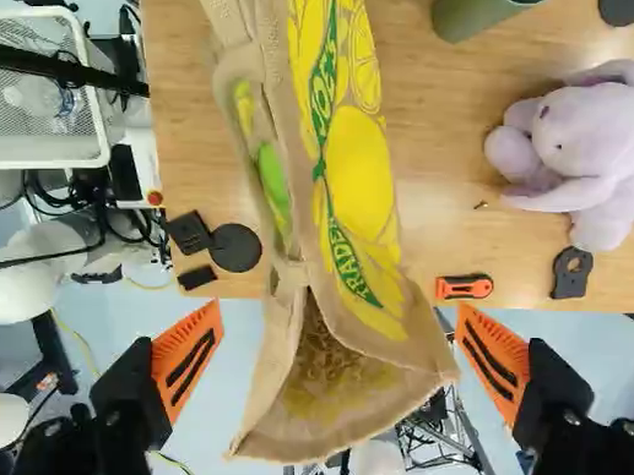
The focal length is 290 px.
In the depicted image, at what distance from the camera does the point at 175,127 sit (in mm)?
463

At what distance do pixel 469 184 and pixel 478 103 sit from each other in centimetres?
12.4

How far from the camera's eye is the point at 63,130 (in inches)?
20.54

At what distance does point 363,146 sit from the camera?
0.366 meters

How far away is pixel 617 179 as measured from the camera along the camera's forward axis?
30.7 centimetres

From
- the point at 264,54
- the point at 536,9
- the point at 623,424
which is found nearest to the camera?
the point at 623,424

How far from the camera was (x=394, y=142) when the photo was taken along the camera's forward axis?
0.462m

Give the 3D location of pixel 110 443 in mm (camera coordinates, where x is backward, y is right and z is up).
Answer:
(-99, -69, -69)

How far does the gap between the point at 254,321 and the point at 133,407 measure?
4.416 feet

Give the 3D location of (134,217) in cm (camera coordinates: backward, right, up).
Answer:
(-76.9, -45.6, 4.9)

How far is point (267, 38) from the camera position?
178 mm

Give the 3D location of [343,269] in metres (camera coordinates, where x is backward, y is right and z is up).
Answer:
(-0.283, 0.026, -0.032)

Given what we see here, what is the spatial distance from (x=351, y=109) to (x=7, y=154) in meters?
0.522

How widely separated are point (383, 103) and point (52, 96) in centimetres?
51.9

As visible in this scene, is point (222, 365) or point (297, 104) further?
point (222, 365)

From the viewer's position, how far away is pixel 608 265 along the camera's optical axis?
51.9 cm

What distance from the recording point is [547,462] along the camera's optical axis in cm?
8.3

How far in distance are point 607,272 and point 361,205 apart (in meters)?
0.543

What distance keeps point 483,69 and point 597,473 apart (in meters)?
0.494

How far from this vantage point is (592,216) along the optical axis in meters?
0.407

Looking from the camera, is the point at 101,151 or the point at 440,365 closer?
the point at 440,365

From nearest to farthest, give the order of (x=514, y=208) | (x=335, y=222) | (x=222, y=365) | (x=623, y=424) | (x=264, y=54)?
1. (x=623, y=424)
2. (x=264, y=54)
3. (x=335, y=222)
4. (x=514, y=208)
5. (x=222, y=365)
